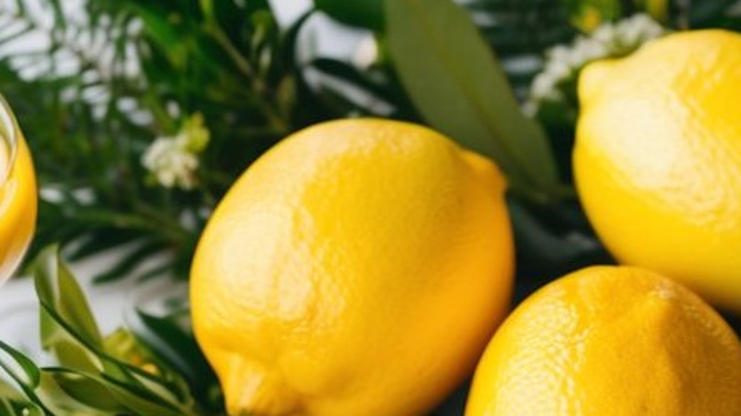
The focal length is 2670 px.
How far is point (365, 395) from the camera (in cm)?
83.1
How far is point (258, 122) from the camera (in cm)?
95.6
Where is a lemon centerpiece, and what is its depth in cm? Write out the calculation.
Pixel: (353, 277)
Edge pixels: (232, 410), (467, 152)
Size in the image = sqrt((467 - 232)**2 + (410 - 152)**2) = 349 px
Physical size ~ 10.8 cm
Depth = focal length * physical size / size in the image = 2670 * 10.8 / 349 = 82.6 cm
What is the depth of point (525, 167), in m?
0.922
